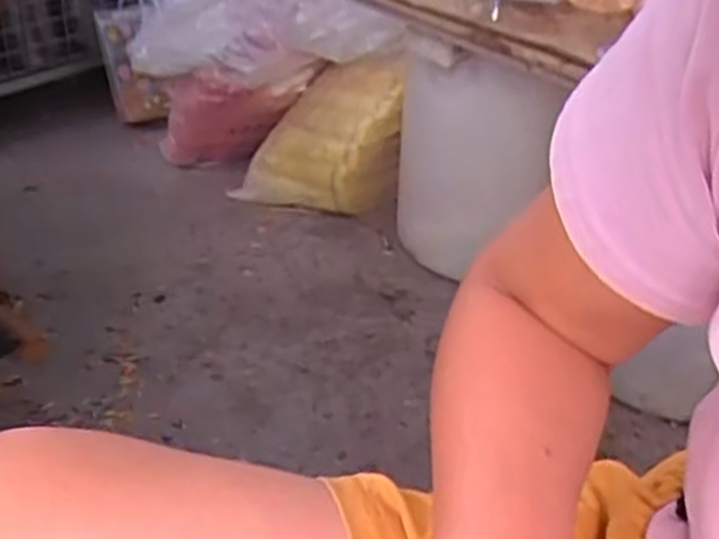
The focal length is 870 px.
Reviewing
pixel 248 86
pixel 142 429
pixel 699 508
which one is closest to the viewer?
pixel 699 508

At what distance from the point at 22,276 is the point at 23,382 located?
0.791 ft

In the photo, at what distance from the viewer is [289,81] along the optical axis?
1.514 metres

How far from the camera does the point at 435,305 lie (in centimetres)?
142.7

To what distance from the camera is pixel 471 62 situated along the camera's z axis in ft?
3.924

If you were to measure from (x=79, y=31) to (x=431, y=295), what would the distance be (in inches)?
34.07

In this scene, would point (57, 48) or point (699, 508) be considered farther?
point (57, 48)

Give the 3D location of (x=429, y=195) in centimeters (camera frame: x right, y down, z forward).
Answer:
(11.1, -11.7, 138.0)

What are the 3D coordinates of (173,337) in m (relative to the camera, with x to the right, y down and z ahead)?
(-0.279, 0.102, 1.304)

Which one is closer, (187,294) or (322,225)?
(187,294)

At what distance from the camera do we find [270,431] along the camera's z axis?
117.8 centimetres

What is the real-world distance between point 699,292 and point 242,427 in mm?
947

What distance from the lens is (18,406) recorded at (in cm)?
117.6

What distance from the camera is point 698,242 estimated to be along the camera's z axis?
0.903 ft

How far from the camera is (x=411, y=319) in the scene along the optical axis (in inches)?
54.84

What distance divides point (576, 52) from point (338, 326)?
0.537 meters

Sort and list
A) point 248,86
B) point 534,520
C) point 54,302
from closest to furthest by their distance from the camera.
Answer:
1. point 534,520
2. point 54,302
3. point 248,86

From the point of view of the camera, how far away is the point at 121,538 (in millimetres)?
388

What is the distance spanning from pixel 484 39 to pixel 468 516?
910mm

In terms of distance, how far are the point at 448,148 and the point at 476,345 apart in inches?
37.96

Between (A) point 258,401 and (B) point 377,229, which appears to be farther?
(B) point 377,229

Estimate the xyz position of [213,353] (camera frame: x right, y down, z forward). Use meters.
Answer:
(-0.215, 0.124, 1.286)

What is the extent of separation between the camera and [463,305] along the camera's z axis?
40.0 centimetres
